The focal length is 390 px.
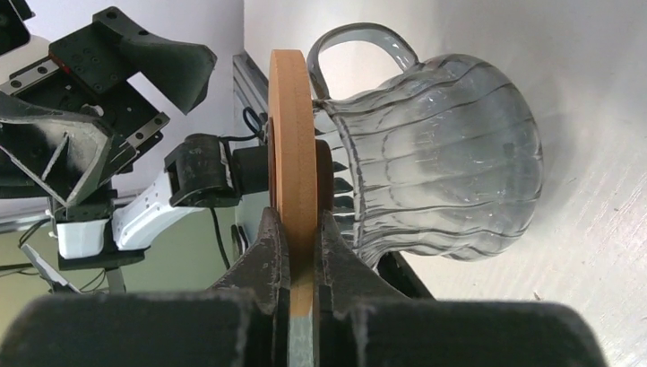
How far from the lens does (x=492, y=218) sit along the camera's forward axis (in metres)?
0.171

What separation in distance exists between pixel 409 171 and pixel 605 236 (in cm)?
8.4

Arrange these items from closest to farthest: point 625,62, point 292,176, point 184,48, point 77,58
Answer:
point 292,176 < point 625,62 < point 184,48 < point 77,58

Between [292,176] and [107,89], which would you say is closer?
[292,176]

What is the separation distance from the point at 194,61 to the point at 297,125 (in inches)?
6.49

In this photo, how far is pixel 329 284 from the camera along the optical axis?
7.8 centimetres

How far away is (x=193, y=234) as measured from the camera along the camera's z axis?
0.868 metres

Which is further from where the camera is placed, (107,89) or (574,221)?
(107,89)

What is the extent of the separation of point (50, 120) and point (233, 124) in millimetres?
615

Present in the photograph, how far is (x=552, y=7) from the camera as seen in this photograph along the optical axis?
6.49 inches

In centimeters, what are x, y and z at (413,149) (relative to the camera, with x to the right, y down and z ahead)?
(3.8, -1.4, 16.3)

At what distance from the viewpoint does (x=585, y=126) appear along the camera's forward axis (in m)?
0.162

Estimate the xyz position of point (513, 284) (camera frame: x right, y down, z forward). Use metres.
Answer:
(0.102, 0.054, 0.212)

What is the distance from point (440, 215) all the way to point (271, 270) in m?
0.101

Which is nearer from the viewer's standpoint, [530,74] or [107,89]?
[530,74]

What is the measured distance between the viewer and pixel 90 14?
1.929 ft

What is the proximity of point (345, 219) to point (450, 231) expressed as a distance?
1.93 inches

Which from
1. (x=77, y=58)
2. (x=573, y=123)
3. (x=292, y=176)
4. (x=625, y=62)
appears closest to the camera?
(x=292, y=176)

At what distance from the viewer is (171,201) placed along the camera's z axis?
468 millimetres

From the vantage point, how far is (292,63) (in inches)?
5.44

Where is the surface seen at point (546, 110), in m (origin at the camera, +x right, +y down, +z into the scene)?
(0.100, -0.033, 0.176)

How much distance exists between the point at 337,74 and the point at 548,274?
0.788 ft

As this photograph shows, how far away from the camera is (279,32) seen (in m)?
0.482
